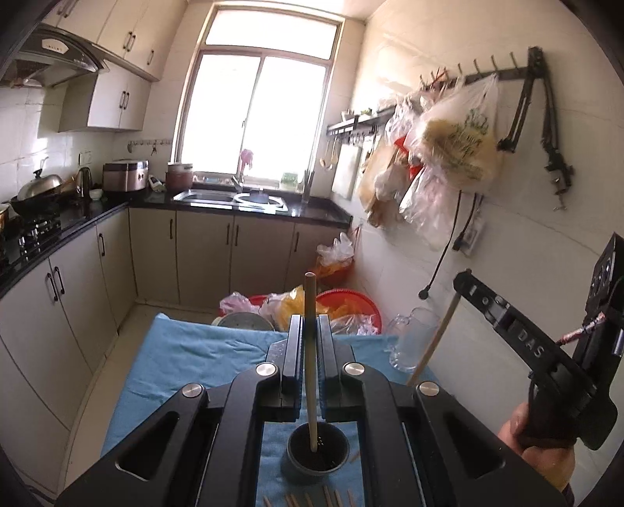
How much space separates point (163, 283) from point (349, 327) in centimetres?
128.6

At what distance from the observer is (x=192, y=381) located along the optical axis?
0.38 m

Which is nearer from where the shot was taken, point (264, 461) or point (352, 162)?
point (264, 461)

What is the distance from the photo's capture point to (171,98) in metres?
1.35

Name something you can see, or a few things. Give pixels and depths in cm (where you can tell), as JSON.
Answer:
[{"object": "dark holder", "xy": [318, 452]}, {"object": "blue cloth", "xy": [187, 358], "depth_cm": 42.7}]

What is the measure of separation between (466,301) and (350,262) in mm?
812

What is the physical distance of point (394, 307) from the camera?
93.6 centimetres

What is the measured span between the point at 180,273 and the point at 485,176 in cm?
164.8

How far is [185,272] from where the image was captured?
4.698 feet

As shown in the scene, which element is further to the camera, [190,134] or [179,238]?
[190,134]

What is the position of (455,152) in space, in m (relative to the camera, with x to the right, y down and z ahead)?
(0.343, -0.254, 0.450)

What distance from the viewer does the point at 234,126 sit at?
1.67 meters

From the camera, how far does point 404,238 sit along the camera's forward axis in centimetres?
92.3

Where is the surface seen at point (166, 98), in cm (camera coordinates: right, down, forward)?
(-114.9, -129.6, 133.2)

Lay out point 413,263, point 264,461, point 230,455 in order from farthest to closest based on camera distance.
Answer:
point 413,263 → point 264,461 → point 230,455

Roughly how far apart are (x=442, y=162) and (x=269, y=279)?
4.184 ft

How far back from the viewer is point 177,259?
138.0cm

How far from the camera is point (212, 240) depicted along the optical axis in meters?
1.38
